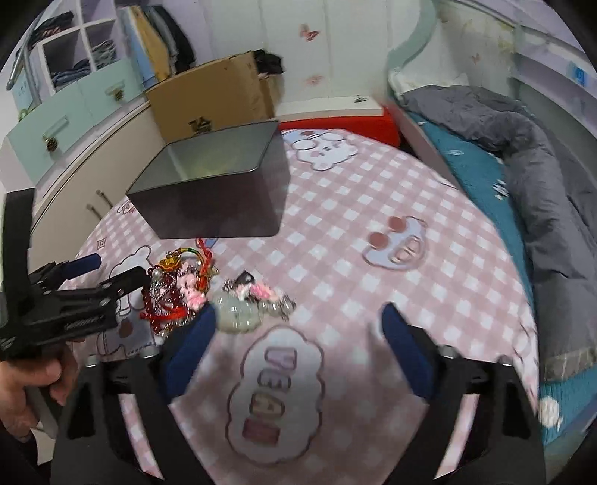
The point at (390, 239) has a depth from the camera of 17.8 cm.
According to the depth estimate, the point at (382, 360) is 12.3 cm from the camera.
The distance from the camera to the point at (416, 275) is 15.5 cm.
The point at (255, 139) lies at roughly 21.9 cm from the camera.
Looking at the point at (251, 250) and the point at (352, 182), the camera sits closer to the point at (251, 250).
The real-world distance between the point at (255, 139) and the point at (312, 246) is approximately 12.8 cm.
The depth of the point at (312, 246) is 18.6 cm.
